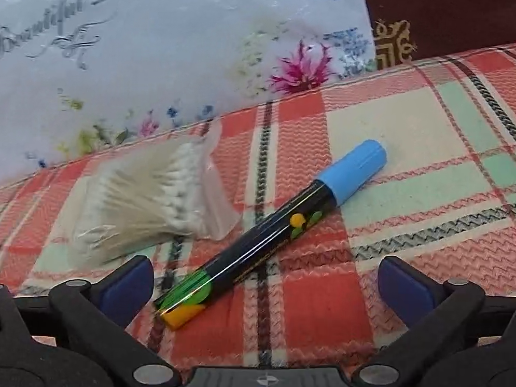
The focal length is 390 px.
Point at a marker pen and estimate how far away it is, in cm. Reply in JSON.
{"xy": [273, 232], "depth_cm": 15.7}
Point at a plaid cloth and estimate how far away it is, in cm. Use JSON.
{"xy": [447, 167], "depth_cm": 17.5}
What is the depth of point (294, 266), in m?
0.155
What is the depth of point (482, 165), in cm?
16.9
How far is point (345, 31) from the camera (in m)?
0.273
